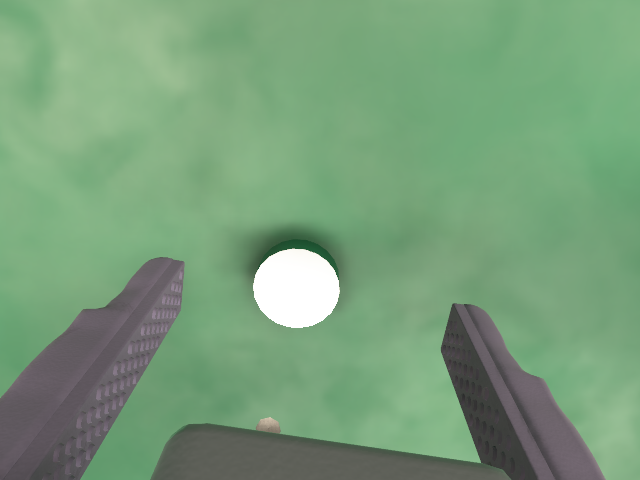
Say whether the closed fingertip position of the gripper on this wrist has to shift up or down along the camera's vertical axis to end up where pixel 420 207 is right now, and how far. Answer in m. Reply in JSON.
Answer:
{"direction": "up", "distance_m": 0.032}

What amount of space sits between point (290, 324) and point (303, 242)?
0.098 ft

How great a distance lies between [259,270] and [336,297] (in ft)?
0.09

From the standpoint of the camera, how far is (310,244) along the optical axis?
7.57 inches

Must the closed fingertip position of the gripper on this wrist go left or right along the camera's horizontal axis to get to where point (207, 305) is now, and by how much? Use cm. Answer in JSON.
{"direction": "left", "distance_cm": 4.1}

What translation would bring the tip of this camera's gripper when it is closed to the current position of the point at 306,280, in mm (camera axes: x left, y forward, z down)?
(3, 22, -6)

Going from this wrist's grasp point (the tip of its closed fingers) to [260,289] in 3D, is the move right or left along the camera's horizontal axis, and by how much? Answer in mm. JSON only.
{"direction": "left", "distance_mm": 19}

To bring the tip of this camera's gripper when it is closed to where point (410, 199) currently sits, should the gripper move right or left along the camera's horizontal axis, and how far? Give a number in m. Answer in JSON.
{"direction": "right", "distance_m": 0.033}

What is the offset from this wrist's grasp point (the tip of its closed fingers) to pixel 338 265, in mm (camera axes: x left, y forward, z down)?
(-8, 30, -11)

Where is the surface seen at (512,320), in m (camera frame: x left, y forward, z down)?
(-0.072, 0.204, 0.030)

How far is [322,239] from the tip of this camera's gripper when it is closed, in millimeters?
34

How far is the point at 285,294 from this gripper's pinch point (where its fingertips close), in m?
0.03

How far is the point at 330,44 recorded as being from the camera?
0.569 feet

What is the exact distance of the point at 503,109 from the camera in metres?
0.18

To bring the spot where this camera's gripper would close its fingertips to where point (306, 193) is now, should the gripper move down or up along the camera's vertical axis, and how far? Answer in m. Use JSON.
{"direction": "up", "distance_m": 0.036}

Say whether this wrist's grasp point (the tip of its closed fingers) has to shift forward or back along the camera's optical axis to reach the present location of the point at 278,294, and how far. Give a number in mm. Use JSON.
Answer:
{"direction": "forward", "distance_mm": 24}

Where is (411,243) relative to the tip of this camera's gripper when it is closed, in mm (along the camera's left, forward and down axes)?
(-34, 27, -19)

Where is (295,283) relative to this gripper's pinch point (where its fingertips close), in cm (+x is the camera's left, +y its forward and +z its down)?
(0.7, 2.2, -0.5)

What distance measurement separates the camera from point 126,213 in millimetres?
193

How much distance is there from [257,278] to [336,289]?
0.091 ft
